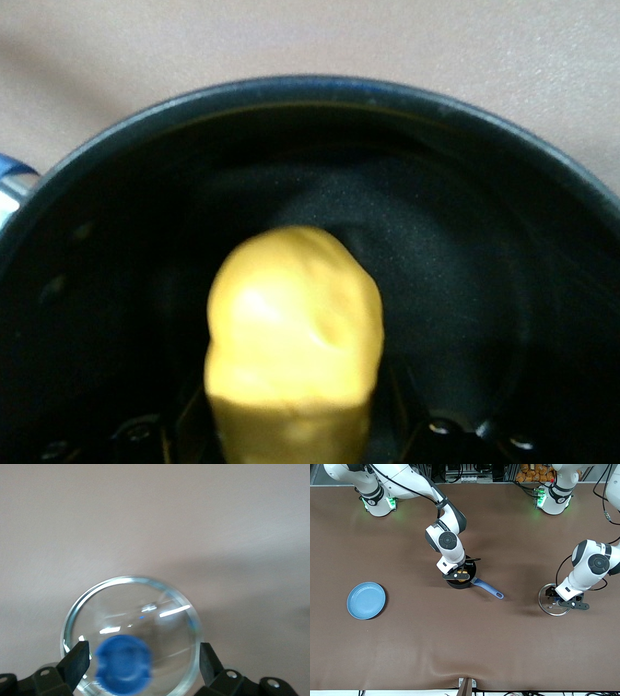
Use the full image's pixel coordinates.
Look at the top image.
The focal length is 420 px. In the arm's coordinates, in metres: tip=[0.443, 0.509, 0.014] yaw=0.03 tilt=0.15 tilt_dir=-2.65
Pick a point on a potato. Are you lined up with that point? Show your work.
Potato: pixel (292, 355)
Where the gripper would land: (301, 384)
Offset right in the picture ≈ 0.006 m (as if seen from straight overhead; perspective puts the point's pixel left of the landing spot)
Offset up in the picture ≈ 0.034 m
Picture right, in the arm's axes = (cos(yaw), sin(yaw)) = (cos(0.03), sin(0.03)) = (1.000, 0.030)
Picture up, in the arm's axes = (-sin(yaw), cos(yaw)) = (-0.030, 1.000)
Move = offset right × picture right + offset up × picture up = 0.006 × (1.000, 0.030) + 0.034 × (-0.030, 1.000) = (0.005, 0.034) m
Goal = tip + move = (0.443, 0.509) + (0.005, 0.034) = (0.448, 0.543) m
Length of the move = √(0.005² + 0.034²) = 0.034 m
Lined up (within 0.02 m)? 0.034 ≥ 0.02, so no
